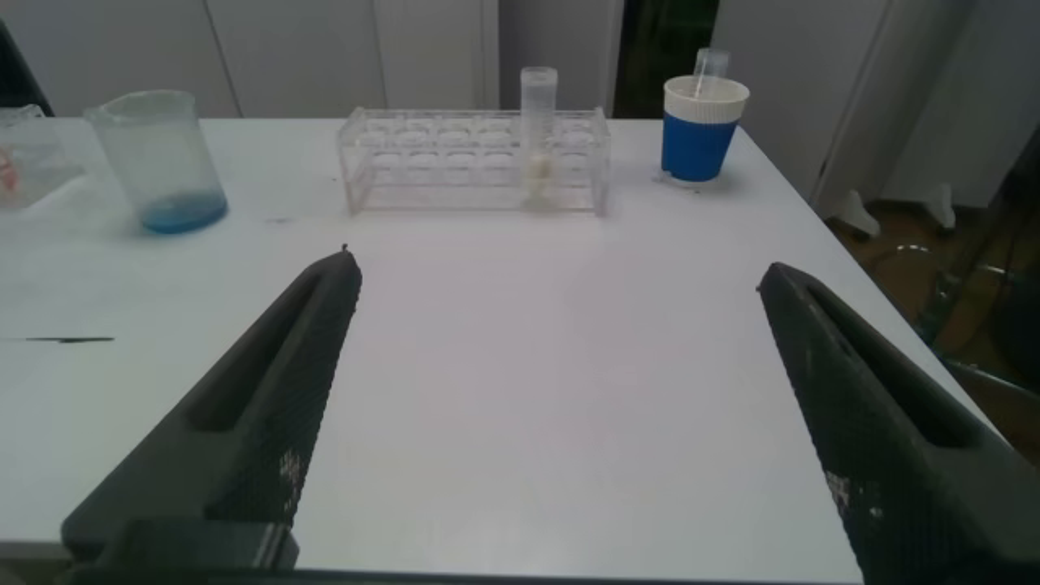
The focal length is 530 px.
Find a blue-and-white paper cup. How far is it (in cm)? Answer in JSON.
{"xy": [702, 119], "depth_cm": 48.0}
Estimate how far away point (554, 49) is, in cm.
121.2
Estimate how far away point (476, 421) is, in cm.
30.4
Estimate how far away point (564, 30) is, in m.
1.17
